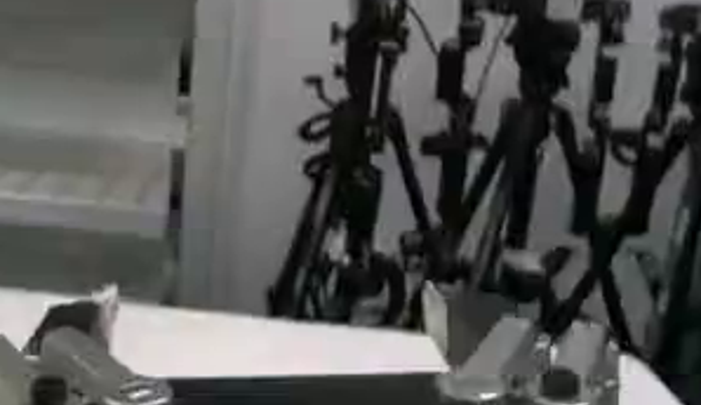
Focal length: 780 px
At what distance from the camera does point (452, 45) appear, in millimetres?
1132 millimetres
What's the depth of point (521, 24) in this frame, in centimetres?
117.9 centimetres
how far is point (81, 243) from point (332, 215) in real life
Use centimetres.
53.2 centimetres
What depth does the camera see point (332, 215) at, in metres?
1.136 metres
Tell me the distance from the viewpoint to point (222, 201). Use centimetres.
148.1 centimetres
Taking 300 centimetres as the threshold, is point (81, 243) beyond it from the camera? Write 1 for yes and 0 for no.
0
